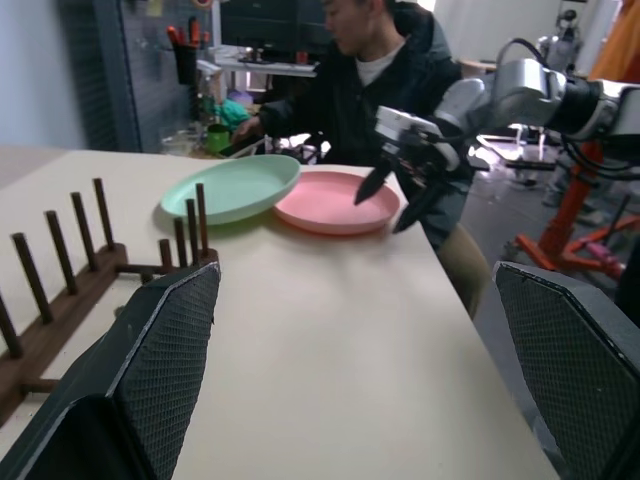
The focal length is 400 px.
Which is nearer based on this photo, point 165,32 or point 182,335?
point 182,335

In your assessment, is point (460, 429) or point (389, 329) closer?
point (460, 429)

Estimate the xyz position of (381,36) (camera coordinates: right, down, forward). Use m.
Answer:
(0.142, -0.474, 0.888)

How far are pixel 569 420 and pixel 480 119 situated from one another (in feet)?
1.44

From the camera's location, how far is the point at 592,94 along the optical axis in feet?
1.36

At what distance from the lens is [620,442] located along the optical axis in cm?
6.2

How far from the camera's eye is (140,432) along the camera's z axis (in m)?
0.06

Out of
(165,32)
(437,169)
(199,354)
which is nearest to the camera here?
(199,354)

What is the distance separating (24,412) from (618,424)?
1.060 feet

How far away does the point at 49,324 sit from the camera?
1.008ft

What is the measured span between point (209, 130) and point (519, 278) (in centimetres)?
123.5

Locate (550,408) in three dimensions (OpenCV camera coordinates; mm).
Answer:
(47, 33, 79)

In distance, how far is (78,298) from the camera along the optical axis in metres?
0.34

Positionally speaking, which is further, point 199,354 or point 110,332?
point 199,354

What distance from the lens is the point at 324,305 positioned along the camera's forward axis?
379 mm

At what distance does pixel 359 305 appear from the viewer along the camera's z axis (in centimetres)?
38.2

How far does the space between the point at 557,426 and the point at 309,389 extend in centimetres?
23.1

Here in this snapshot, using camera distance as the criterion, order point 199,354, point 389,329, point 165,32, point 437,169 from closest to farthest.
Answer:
point 199,354, point 389,329, point 437,169, point 165,32

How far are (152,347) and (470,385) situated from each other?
29.2cm

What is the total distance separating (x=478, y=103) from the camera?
0.45 meters

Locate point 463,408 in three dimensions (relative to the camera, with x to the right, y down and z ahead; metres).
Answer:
(0.105, 0.119, 0.284)

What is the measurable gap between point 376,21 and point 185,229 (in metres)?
0.68

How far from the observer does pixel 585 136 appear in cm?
43.1
